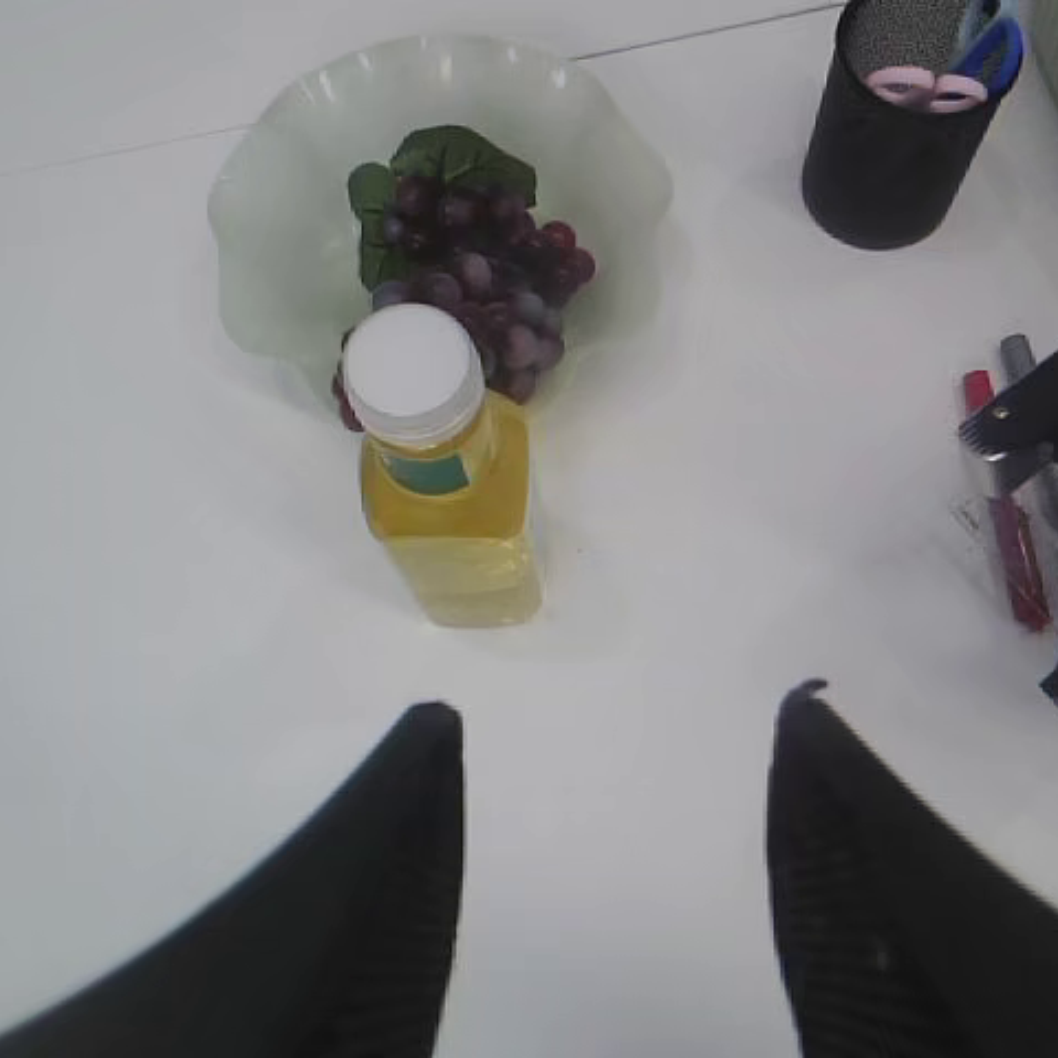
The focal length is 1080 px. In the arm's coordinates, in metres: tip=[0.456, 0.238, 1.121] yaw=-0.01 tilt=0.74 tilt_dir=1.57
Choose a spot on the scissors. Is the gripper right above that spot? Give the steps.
Scissors: at (937, 73)
Going straight down, the gripper lands at: (606, 878)
Error right in the picture ≈ 0.143 m
Error up in the picture ≈ 0.333 m
Picture right, in the arm's axes = (cos(yaw), sin(yaw)) = (cos(-0.01), sin(-0.01)) = (1.000, -0.010)
Picture up, in the arm's axes = (-sin(yaw), cos(yaw)) = (0.010, 1.000)
Move = error right × picture right + error up × picture up = 0.143 × (1.000, -0.010) + 0.333 × (0.010, 1.000) = (0.146, 0.332) m
Goal = tip + move = (0.456, 0.238) + (0.146, 0.332) = (0.602, 0.570) m
Length of the move = √(0.146² + 0.332²) = 0.363 m
Lined up (within 0.02 m)? 0.363 ≥ 0.02, so no
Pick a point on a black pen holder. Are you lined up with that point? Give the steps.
Black pen holder: at (893, 166)
Going straight down, the gripper lands at: (606, 878)
Error right in the picture ≈ 0.131 m
Error up in the picture ≈ 0.311 m
Picture right, in the arm's axes = (cos(yaw), sin(yaw)) = (cos(-0.01), sin(-0.01)) = (1.000, -0.010)
Picture up, in the arm's axes = (-sin(yaw), cos(yaw)) = (0.010, 1.000)
Move = error right × picture right + error up × picture up = 0.131 × (1.000, -0.010) + 0.311 × (0.010, 1.000) = (0.134, 0.310) m
Goal = tip + move = (0.456, 0.238) + (0.134, 0.310) = (0.590, 0.548) m
Length of the move = √(0.134² + 0.310²) = 0.338 m
Lined up (within 0.02 m)? 0.338 ≥ 0.02, so no
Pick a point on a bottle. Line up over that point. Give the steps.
Bottle: at (444, 472)
Going straight down, the gripper lands at: (606, 878)
Error right in the picture ≈ -0.054 m
Error up in the picture ≈ 0.118 m
Picture right, in the arm's axes = (cos(yaw), sin(yaw)) = (cos(-0.01), sin(-0.01)) = (1.000, -0.010)
Picture up, in the arm's axes = (-sin(yaw), cos(yaw)) = (0.010, 1.000)
Move = error right × picture right + error up × picture up = -0.054 × (1.000, -0.010) + 0.118 × (0.010, 1.000) = (-0.053, 0.119) m
Goal = tip + move = (0.456, 0.238) + (-0.053, 0.119) = (0.403, 0.357) m
Length of the move = √((-0.053)² + 0.119²) = 0.130 m
Lined up already (within 0.02 m)? 0.130 ≥ 0.02, so no
